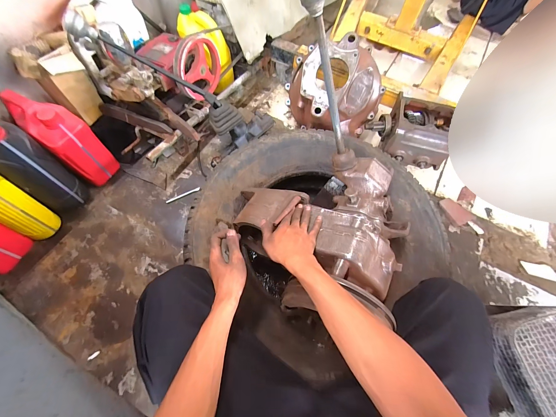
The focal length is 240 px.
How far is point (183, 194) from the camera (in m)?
0.85
